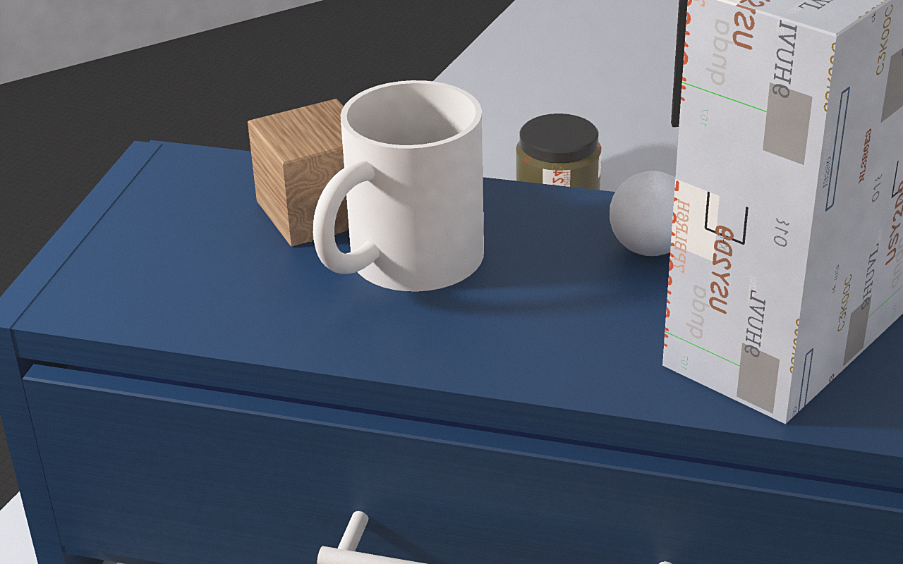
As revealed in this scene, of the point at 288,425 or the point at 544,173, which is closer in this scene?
the point at 288,425

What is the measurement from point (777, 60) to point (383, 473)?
0.877 ft

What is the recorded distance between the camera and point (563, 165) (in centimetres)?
151.7

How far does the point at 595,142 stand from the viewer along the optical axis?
152.6 centimetres

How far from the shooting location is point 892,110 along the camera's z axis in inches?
24.48

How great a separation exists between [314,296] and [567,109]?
106.8cm

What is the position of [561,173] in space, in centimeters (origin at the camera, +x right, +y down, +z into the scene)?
(11.0, -10.9, 151.8)

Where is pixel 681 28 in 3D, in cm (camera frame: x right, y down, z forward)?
(22.3, -24.6, 147.1)

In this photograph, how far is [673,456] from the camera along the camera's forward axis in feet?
2.762

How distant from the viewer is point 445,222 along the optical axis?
0.733 metres

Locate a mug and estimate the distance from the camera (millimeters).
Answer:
(408, 187), 717 millimeters

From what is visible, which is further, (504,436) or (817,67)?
(504,436)

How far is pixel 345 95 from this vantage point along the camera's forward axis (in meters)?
3.326

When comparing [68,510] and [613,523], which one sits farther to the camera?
[68,510]

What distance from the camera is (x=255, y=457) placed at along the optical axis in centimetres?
72.4

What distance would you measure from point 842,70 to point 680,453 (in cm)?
19.2

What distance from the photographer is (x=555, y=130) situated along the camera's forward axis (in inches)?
60.71

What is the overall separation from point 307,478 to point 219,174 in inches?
8.19
